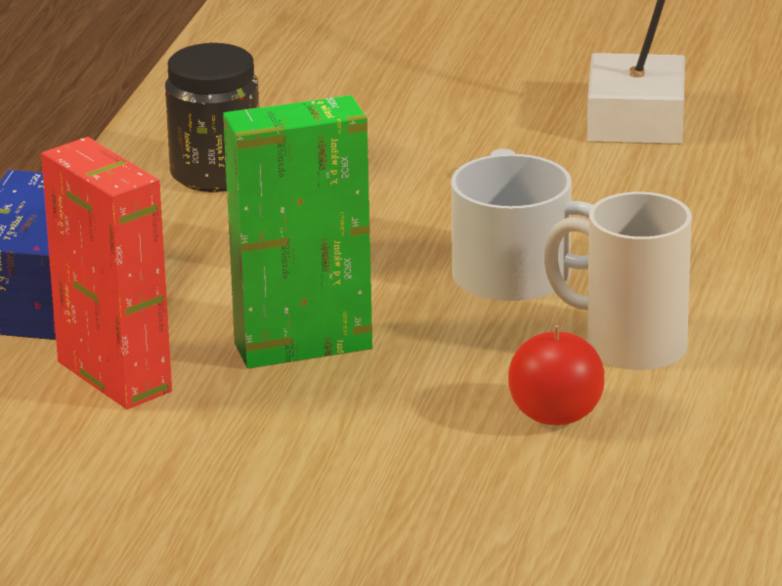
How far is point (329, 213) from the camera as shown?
215.8cm

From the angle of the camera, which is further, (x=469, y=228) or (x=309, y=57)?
(x=309, y=57)

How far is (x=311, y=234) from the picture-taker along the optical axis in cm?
216.2

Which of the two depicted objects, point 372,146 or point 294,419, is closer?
point 294,419

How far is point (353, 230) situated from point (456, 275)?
0.500 ft

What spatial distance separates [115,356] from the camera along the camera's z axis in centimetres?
214.0

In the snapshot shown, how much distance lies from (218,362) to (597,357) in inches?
10.86

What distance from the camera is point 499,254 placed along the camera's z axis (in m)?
2.26

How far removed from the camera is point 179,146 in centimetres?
242.2

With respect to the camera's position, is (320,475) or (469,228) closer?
(320,475)

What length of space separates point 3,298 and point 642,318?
0.45 m

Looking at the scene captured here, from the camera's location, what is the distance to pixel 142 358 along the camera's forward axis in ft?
7.03

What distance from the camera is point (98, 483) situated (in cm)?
207.1

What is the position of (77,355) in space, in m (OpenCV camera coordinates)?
(-0.216, 0.044, 2.183)

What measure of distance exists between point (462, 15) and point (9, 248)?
0.64m

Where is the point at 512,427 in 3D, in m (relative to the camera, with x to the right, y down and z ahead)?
(0.082, 0.090, 2.124)

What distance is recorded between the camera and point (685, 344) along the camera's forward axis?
7.232ft
